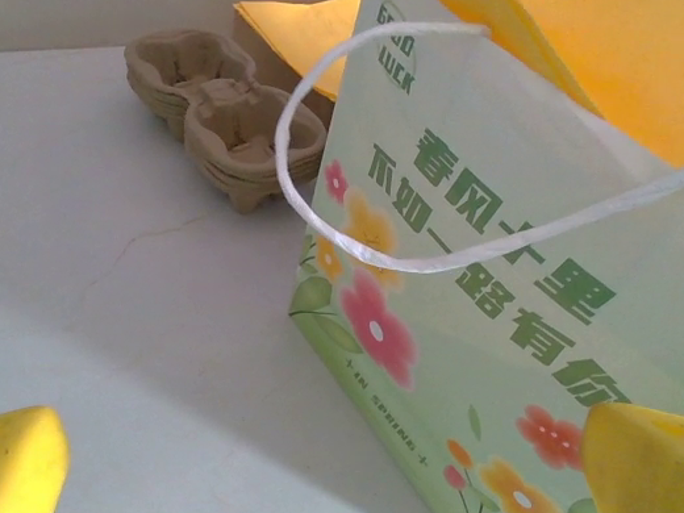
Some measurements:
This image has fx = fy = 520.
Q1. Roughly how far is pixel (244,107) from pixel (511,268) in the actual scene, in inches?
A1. 12.9 inches

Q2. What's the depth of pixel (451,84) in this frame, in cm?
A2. 17.4 centimeters

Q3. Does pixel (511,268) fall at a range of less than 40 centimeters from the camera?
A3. yes

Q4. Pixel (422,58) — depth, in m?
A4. 0.181 meters

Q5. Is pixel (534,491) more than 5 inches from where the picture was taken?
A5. yes

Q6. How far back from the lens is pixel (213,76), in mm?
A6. 494 millimeters

